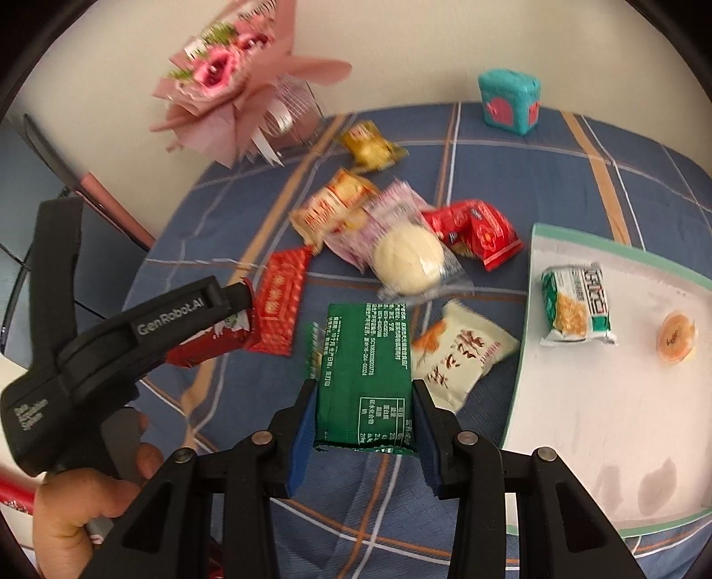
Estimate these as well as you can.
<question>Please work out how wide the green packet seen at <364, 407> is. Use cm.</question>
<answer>3.9 cm</answer>
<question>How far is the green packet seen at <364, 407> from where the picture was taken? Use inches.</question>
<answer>4.2 in</answer>
